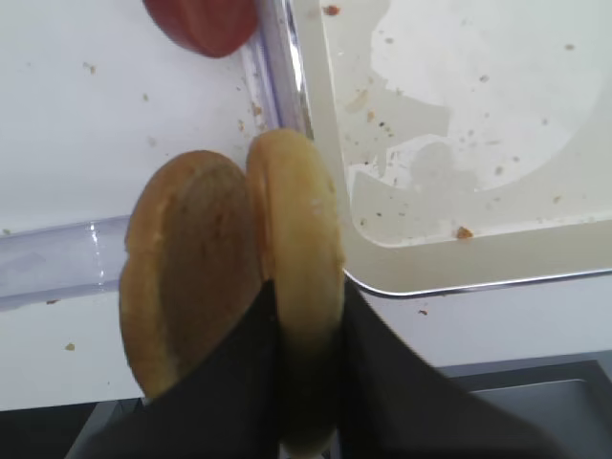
Out of the point at <212, 322> and the point at <426, 76>, the one further from the camera is the point at <426, 76>.
In camera coordinates, the point at <579, 117> has a depth of eighteen centimetres.
The depth of the point at <10, 169> is twenty centimetres.
